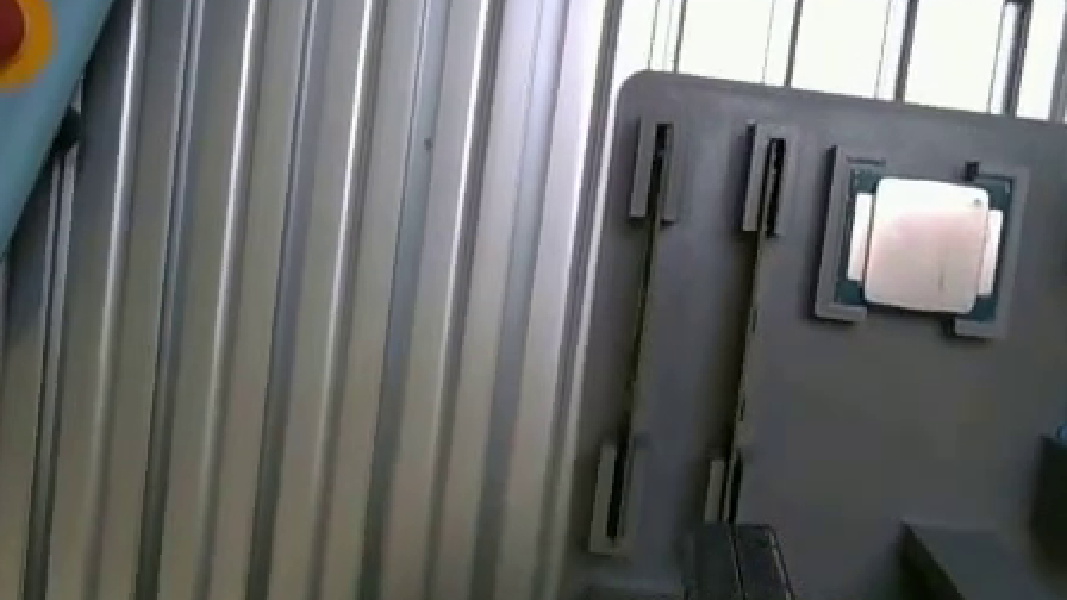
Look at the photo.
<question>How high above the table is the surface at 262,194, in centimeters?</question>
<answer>0.0</answer>
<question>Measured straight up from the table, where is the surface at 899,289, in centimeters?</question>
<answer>2.0</answer>
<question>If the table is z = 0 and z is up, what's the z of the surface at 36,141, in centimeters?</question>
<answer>4.0</answer>
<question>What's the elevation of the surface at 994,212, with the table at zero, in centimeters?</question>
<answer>1.9</answer>
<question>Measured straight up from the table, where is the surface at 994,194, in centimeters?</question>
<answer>1.7</answer>
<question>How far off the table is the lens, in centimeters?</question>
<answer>33.0</answer>
